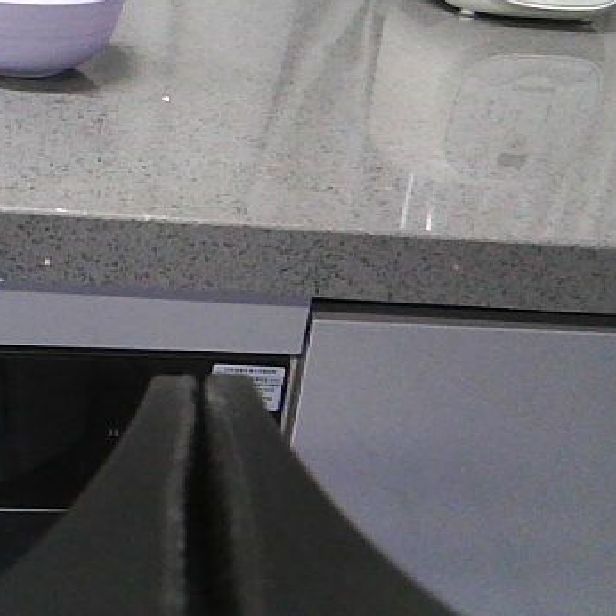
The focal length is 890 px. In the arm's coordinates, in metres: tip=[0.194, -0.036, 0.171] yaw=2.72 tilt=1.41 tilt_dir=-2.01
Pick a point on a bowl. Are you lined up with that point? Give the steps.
Bowl: at (16, 15)
Spot straight below the gripper: below the picture
Error right in the picture ≈ -0.092 m
Error up in the picture ≈ 0.416 m
Picture right, in the arm's axes = (cos(yaw), sin(yaw)) = (cos(2.72), sin(2.72)) = (-0.912, 0.409)
Picture up, in the arm's axes = (-sin(yaw), cos(yaw)) = (-0.409, -0.912)
Move = error right × picture right + error up × picture up = -0.092 × (-0.912, 0.409) + 0.416 × (-0.409, -0.912) = (-0.086, -0.417) m
New position = tip + move = (0.194, -0.036) + (-0.086, -0.417) = (0.108, -0.453) m
Distance to move = √((-0.086)² + (-0.417)²) = 0.426 m
Lined up (within 0.02 m)? 0.426 ≥ 0.02, so no
